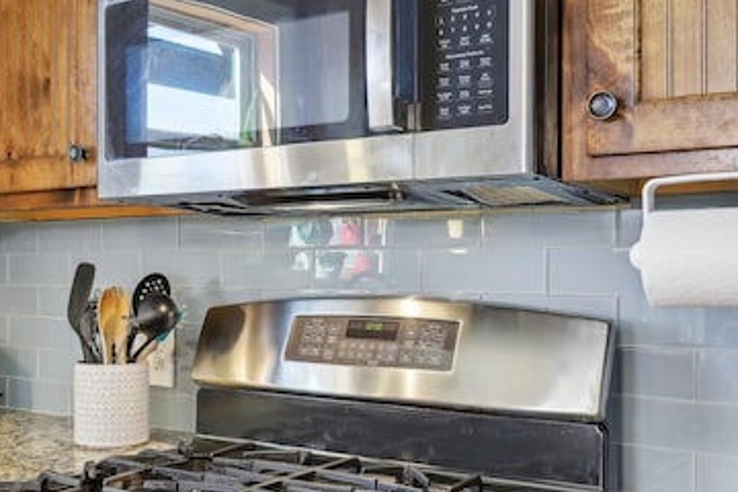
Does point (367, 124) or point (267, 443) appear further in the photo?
point (267, 443)

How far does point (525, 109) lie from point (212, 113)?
49 cm

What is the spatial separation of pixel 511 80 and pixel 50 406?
1403 millimetres

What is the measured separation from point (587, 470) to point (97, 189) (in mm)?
907

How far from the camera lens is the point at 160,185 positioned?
147cm

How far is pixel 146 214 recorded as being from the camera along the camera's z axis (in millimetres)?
1862

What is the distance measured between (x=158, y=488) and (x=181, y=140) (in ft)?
1.74

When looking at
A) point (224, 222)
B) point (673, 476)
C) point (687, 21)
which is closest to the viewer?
point (687, 21)

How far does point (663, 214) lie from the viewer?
1.24m

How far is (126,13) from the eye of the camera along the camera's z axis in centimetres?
153

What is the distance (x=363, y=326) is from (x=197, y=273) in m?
0.44

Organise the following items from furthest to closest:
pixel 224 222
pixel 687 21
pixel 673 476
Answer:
1. pixel 224 222
2. pixel 673 476
3. pixel 687 21

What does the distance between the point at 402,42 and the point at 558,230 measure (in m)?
0.46

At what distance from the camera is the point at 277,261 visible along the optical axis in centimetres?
181

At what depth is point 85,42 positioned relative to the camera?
164 cm

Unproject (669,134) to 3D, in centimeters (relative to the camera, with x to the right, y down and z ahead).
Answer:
(35, -13, 117)

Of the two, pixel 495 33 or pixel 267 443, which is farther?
pixel 267 443

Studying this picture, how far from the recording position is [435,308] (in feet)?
5.22

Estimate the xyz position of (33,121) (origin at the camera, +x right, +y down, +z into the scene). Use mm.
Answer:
(-623, -231, 1708)

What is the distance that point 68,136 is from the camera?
5.44 ft

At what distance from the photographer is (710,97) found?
1142mm

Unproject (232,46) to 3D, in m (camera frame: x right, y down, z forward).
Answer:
(-0.20, -0.30, 1.41)

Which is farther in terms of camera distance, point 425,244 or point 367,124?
point 425,244
